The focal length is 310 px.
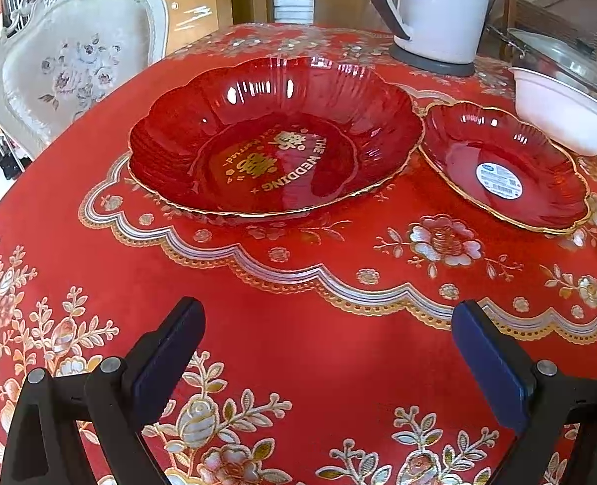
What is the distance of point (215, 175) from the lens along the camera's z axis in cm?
21.3

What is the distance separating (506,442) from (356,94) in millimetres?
257

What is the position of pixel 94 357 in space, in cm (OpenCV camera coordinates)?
(-11.5, 6.5, 13.5)

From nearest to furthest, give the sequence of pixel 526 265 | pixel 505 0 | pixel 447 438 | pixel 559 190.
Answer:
1. pixel 447 438
2. pixel 526 265
3. pixel 559 190
4. pixel 505 0

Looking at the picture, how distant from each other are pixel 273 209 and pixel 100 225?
13.2 cm

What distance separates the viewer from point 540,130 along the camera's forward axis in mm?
212

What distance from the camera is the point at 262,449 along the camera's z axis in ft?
0.366

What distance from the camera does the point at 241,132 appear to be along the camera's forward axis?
0.244 m

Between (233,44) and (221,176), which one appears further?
(233,44)

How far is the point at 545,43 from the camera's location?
1.017 ft

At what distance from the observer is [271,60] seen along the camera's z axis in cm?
23.6

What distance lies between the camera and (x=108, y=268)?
0.171 metres

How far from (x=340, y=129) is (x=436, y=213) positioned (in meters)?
0.105

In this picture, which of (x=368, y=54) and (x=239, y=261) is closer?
(x=239, y=261)

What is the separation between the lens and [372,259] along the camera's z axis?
0.169 metres

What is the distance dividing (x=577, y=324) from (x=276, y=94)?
0.294 m

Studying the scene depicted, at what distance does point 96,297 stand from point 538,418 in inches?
8.34

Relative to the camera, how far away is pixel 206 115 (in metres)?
0.233

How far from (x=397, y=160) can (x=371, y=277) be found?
0.228 feet

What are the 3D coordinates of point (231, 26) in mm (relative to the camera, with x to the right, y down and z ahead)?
(-159, -460, 531)

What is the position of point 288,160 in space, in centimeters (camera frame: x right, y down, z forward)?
(-0.8, -6.0, 22.1)

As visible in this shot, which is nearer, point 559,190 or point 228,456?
point 228,456

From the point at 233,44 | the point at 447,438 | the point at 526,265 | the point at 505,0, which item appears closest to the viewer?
the point at 447,438
